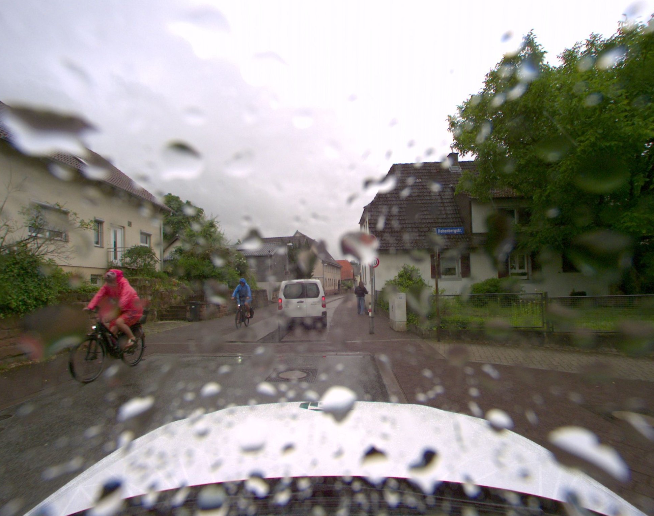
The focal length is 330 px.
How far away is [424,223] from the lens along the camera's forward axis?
18935 mm

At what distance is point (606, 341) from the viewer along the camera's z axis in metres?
7.00

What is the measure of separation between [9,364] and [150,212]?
50.6 feet

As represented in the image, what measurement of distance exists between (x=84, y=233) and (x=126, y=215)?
3.23 m

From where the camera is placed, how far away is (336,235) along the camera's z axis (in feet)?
32.6

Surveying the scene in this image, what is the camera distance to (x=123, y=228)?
17154 millimetres

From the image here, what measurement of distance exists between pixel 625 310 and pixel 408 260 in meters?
8.93

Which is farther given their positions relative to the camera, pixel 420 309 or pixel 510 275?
pixel 510 275

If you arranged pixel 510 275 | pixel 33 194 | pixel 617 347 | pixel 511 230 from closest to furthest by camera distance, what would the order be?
pixel 617 347
pixel 33 194
pixel 511 230
pixel 510 275

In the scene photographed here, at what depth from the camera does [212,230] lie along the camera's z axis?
27.3 m

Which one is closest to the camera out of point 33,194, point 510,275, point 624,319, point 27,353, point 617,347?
point 27,353

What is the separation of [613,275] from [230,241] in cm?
2241

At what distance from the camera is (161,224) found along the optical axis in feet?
67.5

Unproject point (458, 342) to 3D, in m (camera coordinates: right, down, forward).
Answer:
(2.98, 1.90, 7.36)

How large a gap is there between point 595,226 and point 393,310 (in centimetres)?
1115

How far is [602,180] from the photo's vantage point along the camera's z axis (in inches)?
449

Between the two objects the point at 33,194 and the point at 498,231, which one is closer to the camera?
the point at 33,194

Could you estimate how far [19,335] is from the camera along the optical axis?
629 centimetres

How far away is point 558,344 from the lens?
7314 mm

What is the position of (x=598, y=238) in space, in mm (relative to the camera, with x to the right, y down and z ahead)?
(13695, -928, 16840)

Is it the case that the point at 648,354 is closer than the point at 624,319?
Yes

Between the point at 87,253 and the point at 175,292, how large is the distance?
4.18 metres

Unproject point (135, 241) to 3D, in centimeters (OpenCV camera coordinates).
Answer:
(-1058, -86, 1795)
